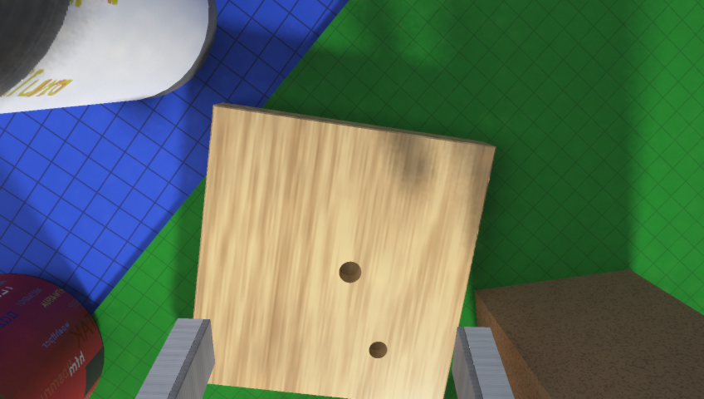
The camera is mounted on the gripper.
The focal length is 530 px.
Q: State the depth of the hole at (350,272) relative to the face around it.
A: 8 mm
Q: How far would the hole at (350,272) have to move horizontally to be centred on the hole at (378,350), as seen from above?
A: 34 mm
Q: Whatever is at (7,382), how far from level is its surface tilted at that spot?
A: 90°
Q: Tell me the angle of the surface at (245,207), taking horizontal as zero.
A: 0°
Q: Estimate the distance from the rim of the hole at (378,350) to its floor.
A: 7 mm
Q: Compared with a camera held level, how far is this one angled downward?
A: 77°
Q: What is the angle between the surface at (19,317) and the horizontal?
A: 90°
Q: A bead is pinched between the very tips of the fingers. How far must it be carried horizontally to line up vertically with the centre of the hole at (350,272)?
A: 13 mm
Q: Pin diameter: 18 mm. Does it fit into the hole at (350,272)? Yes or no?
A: no
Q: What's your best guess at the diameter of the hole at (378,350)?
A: 7 mm
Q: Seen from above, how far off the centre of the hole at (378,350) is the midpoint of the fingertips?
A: 28 mm
